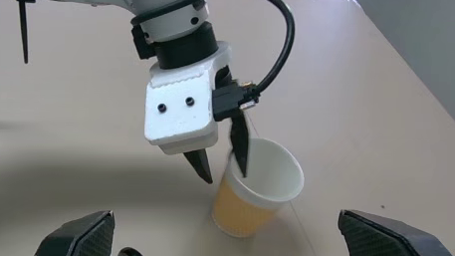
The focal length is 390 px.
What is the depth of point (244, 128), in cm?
33.6
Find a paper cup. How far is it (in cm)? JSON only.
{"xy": [246, 204], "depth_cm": 35.6}
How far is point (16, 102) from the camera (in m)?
0.435
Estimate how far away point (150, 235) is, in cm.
37.9
